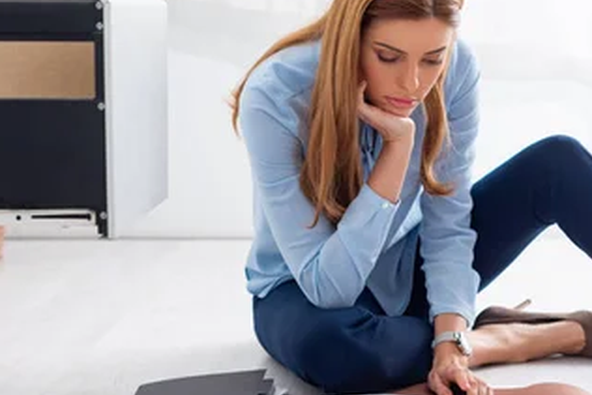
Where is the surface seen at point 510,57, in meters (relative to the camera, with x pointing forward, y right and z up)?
(3.86, 0.65, 0.42)

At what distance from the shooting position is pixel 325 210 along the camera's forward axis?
204 centimetres

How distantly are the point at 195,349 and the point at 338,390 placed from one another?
1.62 ft

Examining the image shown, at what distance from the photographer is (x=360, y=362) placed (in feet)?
6.68

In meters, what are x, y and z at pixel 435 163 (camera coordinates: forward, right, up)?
(2.16, 0.24, 0.06)

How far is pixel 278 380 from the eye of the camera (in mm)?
2249

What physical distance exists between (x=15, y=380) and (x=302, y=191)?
2.15ft

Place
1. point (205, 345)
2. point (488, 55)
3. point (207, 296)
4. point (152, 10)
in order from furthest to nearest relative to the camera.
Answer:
1. point (488, 55)
2. point (207, 296)
3. point (205, 345)
4. point (152, 10)

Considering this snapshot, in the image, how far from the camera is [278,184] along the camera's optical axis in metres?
2.01

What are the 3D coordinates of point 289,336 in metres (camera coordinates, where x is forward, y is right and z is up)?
(2.12, -0.01, -0.23)

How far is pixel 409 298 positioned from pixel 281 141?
428mm

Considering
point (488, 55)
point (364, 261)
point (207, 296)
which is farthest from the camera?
point (488, 55)

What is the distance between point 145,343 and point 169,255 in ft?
3.49

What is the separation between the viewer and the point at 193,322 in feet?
9.02

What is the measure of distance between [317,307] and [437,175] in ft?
1.01

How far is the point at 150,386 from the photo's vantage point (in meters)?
2.09

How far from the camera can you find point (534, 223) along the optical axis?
2.25 m

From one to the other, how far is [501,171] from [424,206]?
167 millimetres

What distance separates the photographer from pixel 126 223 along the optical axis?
1.53m

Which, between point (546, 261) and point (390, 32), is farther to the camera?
point (546, 261)

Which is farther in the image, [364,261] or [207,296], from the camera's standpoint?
[207,296]

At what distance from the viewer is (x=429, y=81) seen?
188 centimetres

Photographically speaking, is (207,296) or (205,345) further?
(207,296)
